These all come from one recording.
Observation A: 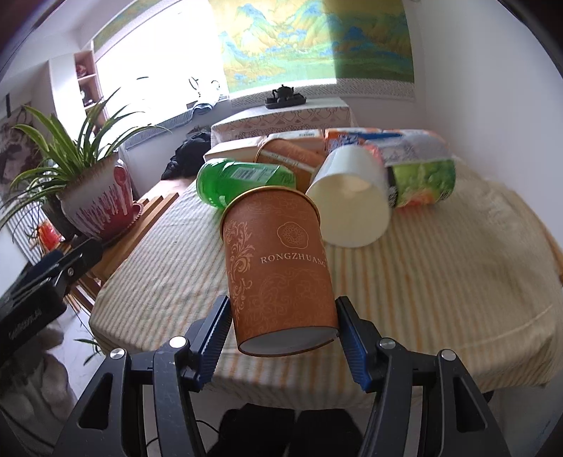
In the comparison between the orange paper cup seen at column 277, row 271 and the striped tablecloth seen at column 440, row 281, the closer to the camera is the orange paper cup.
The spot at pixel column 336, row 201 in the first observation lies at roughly 171 mm from the camera.
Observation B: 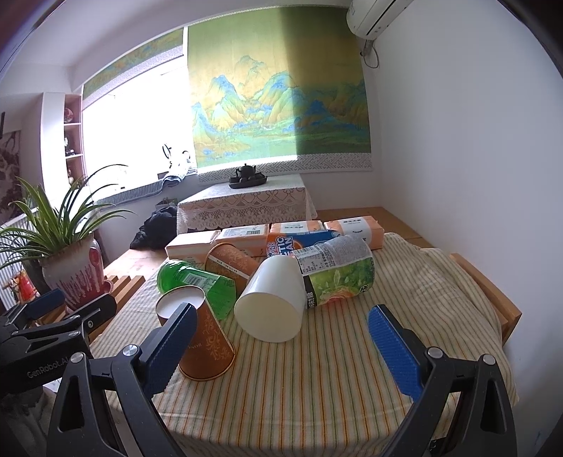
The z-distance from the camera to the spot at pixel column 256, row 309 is 214 mm.
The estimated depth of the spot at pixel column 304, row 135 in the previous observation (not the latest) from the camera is 376 mm.
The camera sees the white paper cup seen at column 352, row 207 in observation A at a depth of 169 mm.
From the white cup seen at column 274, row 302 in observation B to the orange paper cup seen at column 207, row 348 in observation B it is 82 mm.
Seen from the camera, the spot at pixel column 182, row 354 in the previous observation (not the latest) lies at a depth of 64 mm.
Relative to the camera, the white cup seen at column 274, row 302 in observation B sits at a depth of 207 mm.
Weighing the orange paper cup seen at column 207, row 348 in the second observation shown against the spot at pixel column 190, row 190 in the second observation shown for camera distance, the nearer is the orange paper cup seen at column 207, row 348 in the second observation shown.
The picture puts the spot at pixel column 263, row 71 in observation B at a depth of 1441 mm.
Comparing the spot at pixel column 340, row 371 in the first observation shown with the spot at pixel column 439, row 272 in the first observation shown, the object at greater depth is the spot at pixel column 439, row 272 in the first observation shown.
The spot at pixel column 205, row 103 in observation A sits 1518 mm from the camera.
